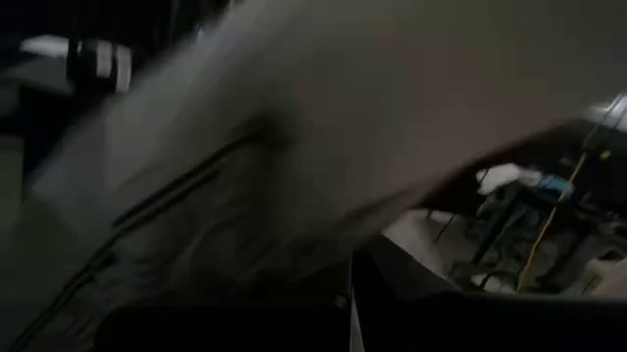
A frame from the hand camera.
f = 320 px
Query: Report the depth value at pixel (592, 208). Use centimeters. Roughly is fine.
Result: around 185 centimeters
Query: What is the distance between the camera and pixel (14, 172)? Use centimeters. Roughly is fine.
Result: around 72 centimeters
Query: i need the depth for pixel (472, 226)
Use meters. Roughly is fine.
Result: around 3.45 meters
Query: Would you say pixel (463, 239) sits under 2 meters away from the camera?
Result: no
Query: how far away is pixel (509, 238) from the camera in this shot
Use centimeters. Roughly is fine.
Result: around 272 centimeters
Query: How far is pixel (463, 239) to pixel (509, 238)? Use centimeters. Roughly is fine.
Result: around 59 centimeters
